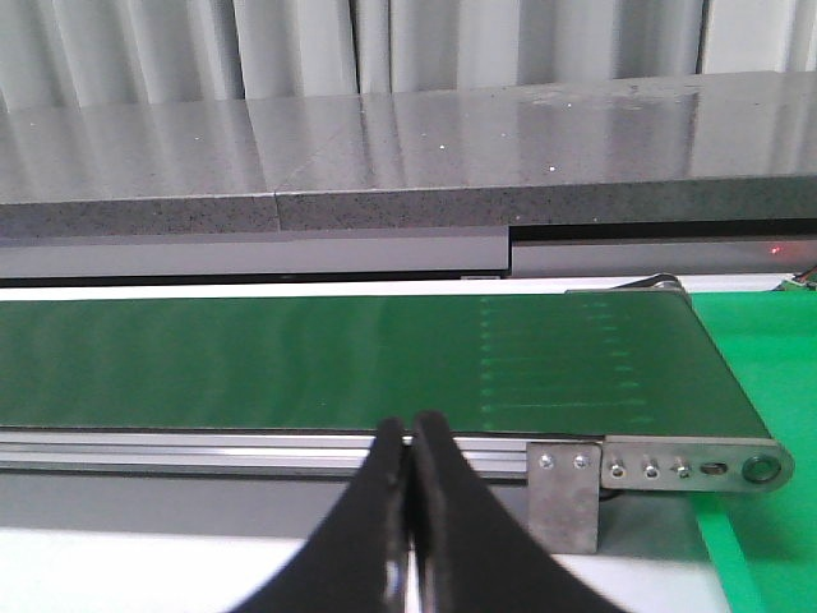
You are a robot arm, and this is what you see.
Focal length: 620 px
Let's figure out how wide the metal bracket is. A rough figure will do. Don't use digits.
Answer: three centimetres
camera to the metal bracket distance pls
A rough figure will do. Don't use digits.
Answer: twenty-nine centimetres
